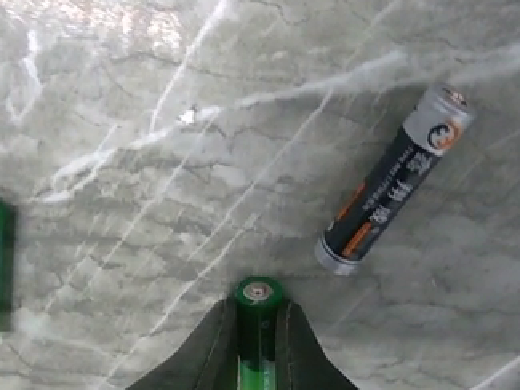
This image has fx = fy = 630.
Of the point at (354, 154) and the green battery at (256, 373), the more remote from the camera is the green battery at (256, 373).
The distance between the lens and the point at (2, 255) is 0.15 m.
The distance from the camera to the point at (426, 80) is 0.12 m.
The straight-line distance between the green battery at (256, 373) and the point at (49, 283) is 0.05 m.
In camera coordinates, the point at (312, 221) has a depth of 0.13 m.
Between the point at (135, 302) and the point at (312, 221), the distance is 0.05 m.
The point at (354, 154) and the point at (426, 80) sit about 0.02 m from each other.
From where the picture was taken, the point at (49, 283) is about 0.15 m away.
